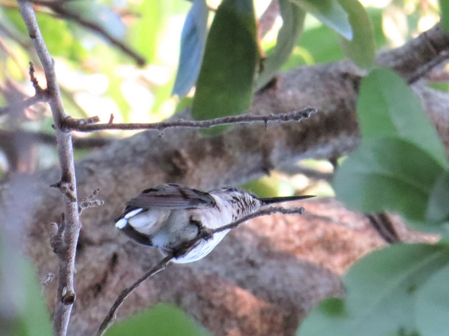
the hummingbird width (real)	3.0 cm
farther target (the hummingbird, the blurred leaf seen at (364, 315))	the hummingbird
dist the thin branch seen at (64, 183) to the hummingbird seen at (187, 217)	10.5 cm
